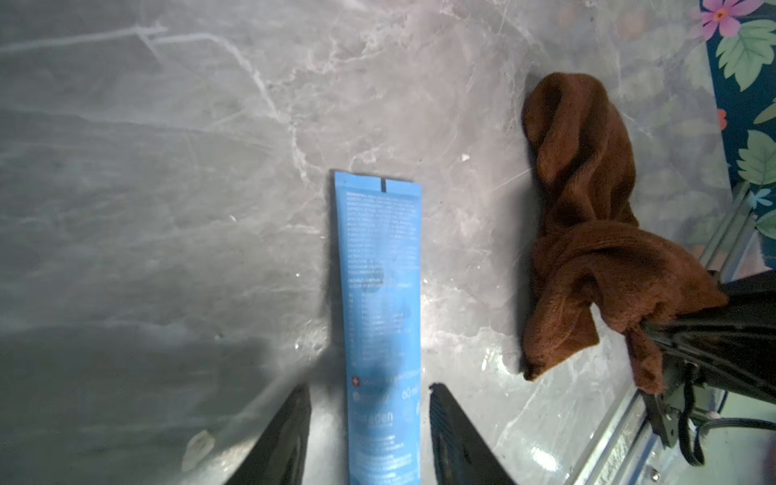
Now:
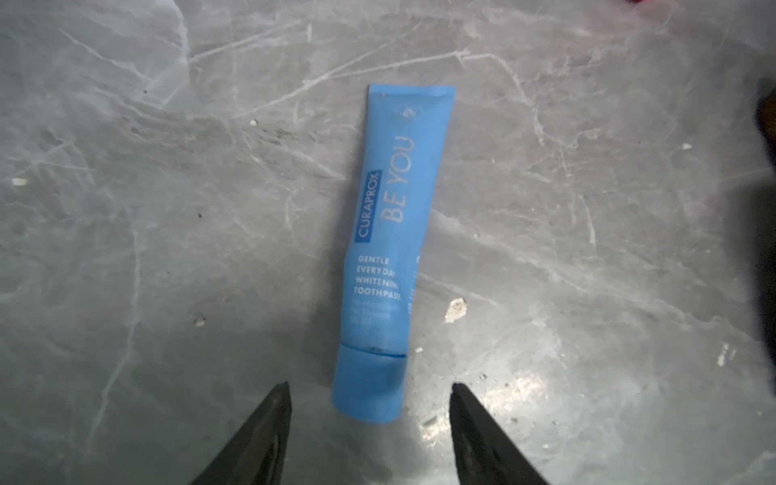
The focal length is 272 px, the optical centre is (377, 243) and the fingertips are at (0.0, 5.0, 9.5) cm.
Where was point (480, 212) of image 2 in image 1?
[220, 302]
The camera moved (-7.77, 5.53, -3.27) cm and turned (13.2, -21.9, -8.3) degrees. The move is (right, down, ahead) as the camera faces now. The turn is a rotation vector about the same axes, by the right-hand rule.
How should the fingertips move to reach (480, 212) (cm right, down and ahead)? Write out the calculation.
Match in image 1: (220, 302)
Lens distortion: small
Corrected for the turn = (220, 302) rotated by (-13.2, 21.9, 8.3) degrees = (322, 344)
Disparity in x = 322 - 480 = -158 px
Pixels from centre = 322 - 377 = -55 px
Depth = (focal length · move right - pixels from centre · move ahead) / disparity = (272 · (-7.77) - (-55) · (-3.27)) / (-158) = (-2113.44 - 179.85) / (-158) = -2293.29 / (-158) = 14.5 cm
Right of the camera ≈ 5.5 cm
Down from the camera ≈ -1.5 cm
From the fingertips = (right, down, depth) - fingertips = (5.5, -1.5, 14.5) - (0.0, 5.0, 9.5) = (5.5, -6.5, 5.0) cm
Between the fingers? no
